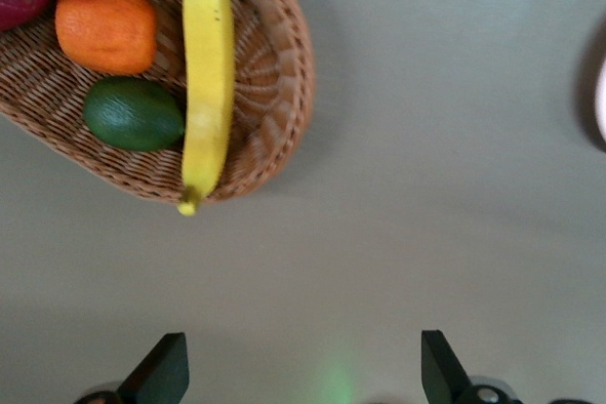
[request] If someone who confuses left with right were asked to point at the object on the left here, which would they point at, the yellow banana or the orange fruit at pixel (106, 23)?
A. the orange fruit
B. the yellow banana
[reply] B
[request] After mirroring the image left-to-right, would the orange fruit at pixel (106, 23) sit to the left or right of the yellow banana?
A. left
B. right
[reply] B
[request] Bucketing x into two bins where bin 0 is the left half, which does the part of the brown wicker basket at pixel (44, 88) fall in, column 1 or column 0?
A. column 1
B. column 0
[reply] B
